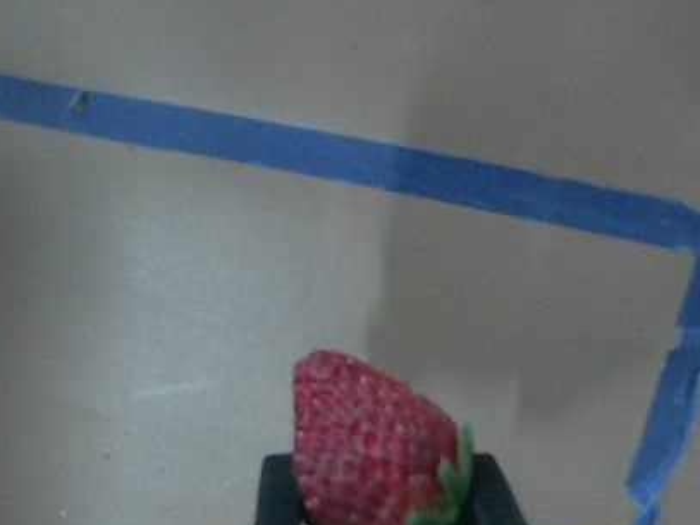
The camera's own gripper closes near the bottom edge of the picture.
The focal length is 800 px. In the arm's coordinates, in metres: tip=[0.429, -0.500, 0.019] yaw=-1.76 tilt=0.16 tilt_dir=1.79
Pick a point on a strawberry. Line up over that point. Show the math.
Strawberry: pixel (382, 463)
Where the gripper would land: (379, 505)
Offset right in the picture ≈ 0.003 m
Offset up in the picture ≈ 0.024 m
Picture right, in the arm's axes = (cos(yaw), sin(yaw)) = (cos(-1.76), sin(-1.76)) = (-0.188, -0.982)
Picture up, in the arm's axes = (-sin(yaw), cos(yaw)) = (0.982, -0.188)
Move = offset right * picture right + offset up * picture up = 0.003 * (-0.188, -0.982) + 0.024 * (0.982, -0.188) = (0.023, -0.007) m
New position = tip + move = (0.429, -0.500) + (0.023, -0.007) = (0.452, -0.507) m
Distance to move = sqrt(0.023^2 + (-0.007)^2) = 0.024 m
Lined up before the move (within 0.02 m)? 0.024 >= 0.02, so no
